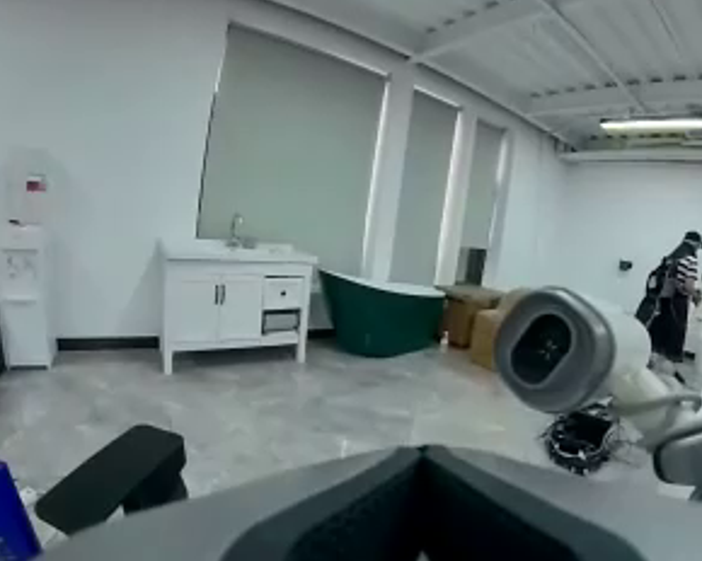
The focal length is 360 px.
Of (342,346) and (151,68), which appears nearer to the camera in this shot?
(151,68)

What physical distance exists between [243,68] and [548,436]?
3271 millimetres

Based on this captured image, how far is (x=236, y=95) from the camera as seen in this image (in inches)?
103.58

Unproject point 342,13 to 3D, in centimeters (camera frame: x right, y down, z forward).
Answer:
(-13.5, -212.7, 255.1)

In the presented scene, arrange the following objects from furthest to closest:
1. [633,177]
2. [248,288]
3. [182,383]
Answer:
[633,177] > [248,288] > [182,383]

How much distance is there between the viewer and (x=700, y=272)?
3.102 meters

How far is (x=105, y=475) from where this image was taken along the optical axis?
17.9cm

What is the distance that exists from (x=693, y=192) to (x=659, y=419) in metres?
4.985

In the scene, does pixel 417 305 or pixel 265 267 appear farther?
pixel 417 305

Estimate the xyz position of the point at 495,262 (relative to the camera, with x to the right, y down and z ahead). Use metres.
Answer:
(1.822, -0.233, 4.394)

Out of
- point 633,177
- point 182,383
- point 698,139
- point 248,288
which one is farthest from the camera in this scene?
point 633,177

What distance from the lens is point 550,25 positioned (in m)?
2.232

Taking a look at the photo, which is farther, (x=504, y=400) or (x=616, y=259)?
(x=616, y=259)

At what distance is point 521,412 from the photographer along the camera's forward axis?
2.156 m

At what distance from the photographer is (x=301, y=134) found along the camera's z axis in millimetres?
2971

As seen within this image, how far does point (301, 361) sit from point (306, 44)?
255.5 centimetres

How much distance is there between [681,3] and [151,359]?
4.293 meters

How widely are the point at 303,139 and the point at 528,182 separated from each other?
307.9 cm

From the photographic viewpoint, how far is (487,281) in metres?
4.505

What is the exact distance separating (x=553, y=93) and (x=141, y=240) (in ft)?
13.817

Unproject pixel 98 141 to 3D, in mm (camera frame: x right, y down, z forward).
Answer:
(-1708, -903, 2181)

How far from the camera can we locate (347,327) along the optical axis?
2.931 meters

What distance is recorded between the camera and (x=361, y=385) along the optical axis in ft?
7.991
